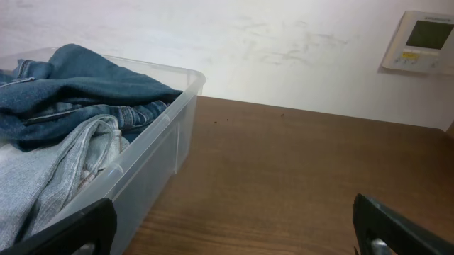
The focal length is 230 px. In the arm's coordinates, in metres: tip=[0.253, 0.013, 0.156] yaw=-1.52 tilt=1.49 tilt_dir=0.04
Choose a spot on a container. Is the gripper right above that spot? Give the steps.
Container: pixel (126, 173)
Going straight down, the gripper lands: below the picture
Offset right in the picture ≈ -0.068 m
Offset up in the picture ≈ 0.062 m
Picture right, in the arm's axes = (cos(yaw), sin(yaw)) = (cos(-1.52), sin(-1.52)) = (0.051, -0.999)
Picture up, in the arm's axes = (-sin(yaw), cos(yaw)) = (0.999, 0.051)
Move = offset right × picture right + offset up × picture up = -0.068 × (0.051, -0.999) + 0.062 × (0.999, 0.051) = (0.058, 0.071) m
New position = tip + move = (0.253, 0.013) + (0.058, 0.071) = (0.311, 0.084) m
Distance to move = √(0.058² + 0.071²) = 0.092 m
Lined up (within 0.02 m)? 0.092 ≥ 0.02, so no
